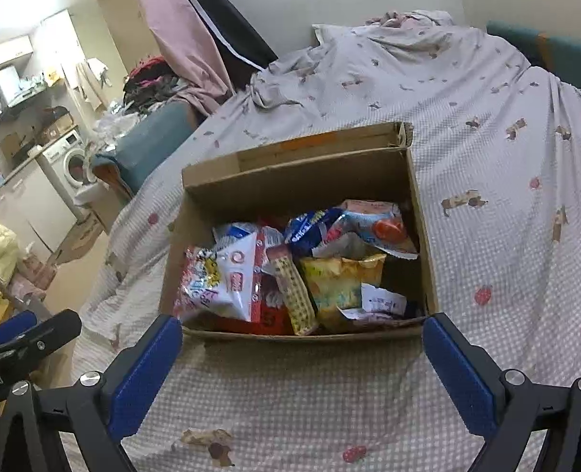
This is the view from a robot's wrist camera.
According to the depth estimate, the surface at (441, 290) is 301 mm from the camera.
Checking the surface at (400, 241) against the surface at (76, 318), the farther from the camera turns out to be the surface at (400, 241).
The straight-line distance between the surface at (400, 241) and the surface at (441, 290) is 87 mm.
